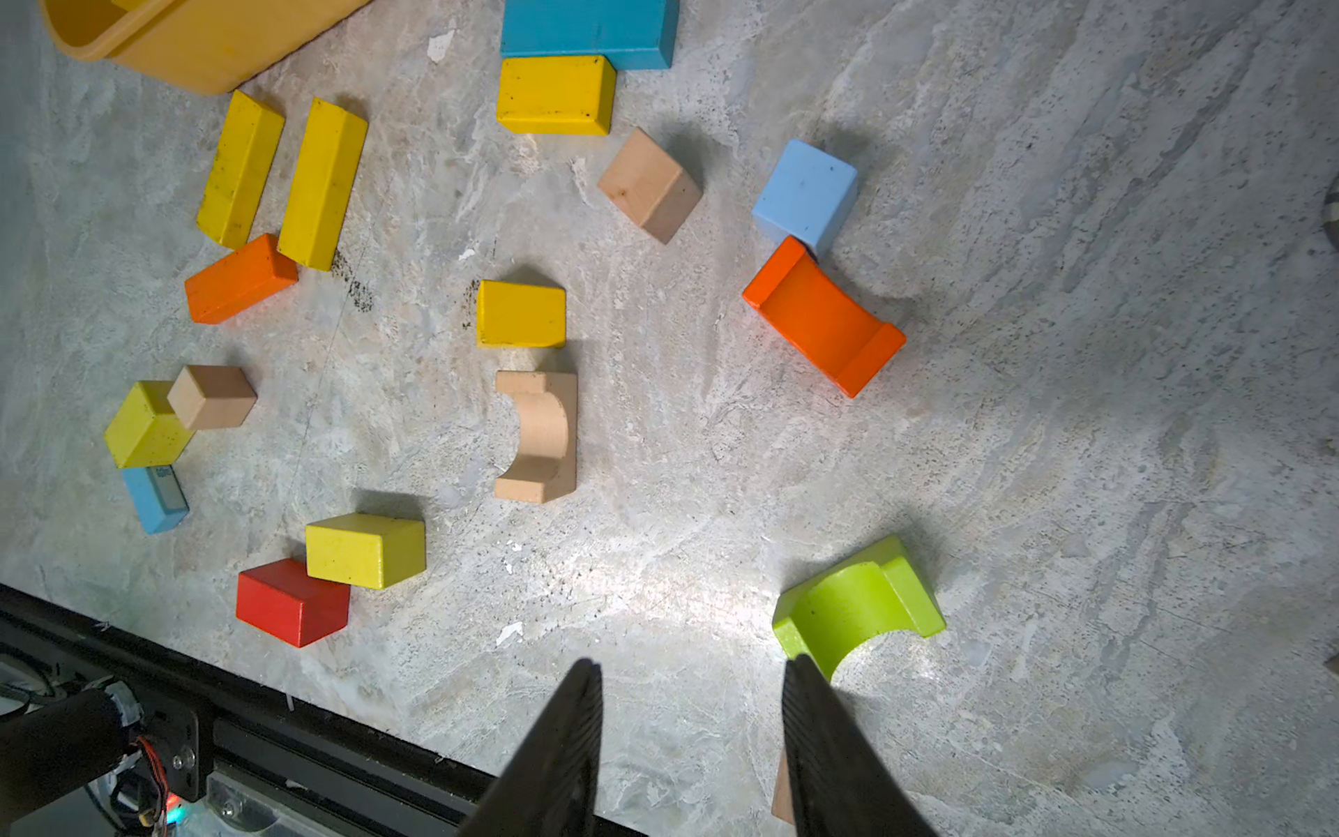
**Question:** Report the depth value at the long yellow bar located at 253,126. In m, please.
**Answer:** 0.296 meters.

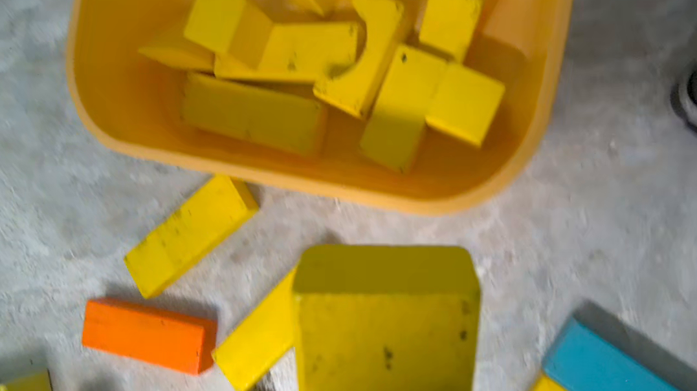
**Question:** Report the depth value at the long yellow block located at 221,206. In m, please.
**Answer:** 0.258 meters.

